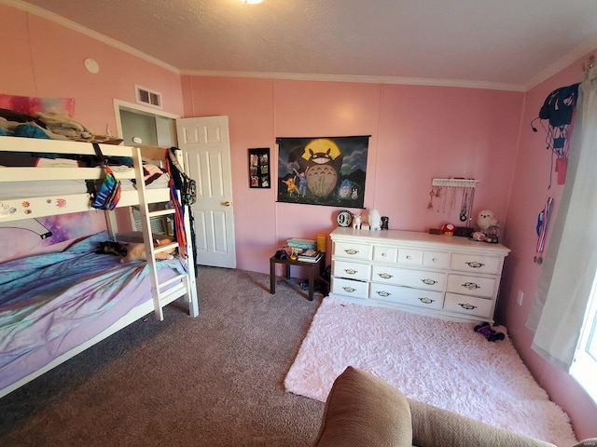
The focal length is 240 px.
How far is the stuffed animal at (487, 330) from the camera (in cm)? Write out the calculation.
Edges: (477, 324), (502, 340)
True size: about 26.5 cm
Size in pixels = sqrt((502 - 477)^2 + (340 - 324)^2) = 30 px
Depth = focal length * true size / size in pixels = 240 * 26.5 / 30 = 212.0 cm
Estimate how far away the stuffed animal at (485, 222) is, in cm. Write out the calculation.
Edges: (485, 209), (485, 232)
True size: about 23.1 cm
Size in pixels = 232 - 209 = 23 px
Depth = focal length * true size / size in pixels = 240 * 23.1 / 23 = 241.0 cm
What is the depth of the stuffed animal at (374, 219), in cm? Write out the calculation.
Edges: (374, 208), (375, 230)
True size: about 24.9 cm
Size in pixels = sqrt((375 - 374)^2 + (230 - 208)^2) = 22 px
Depth = focal length * true size / size in pixels = 240 * 24.9 / 22 = 271.6 cm
